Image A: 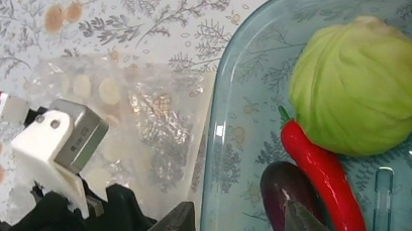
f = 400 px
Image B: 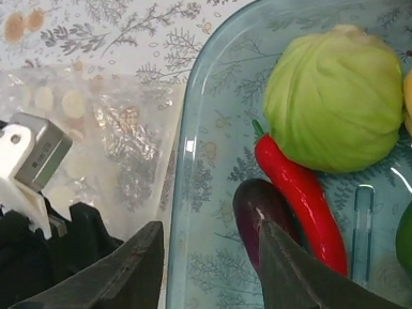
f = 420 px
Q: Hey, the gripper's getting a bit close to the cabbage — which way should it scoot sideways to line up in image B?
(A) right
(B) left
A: A
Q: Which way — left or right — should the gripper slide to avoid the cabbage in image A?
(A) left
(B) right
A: A
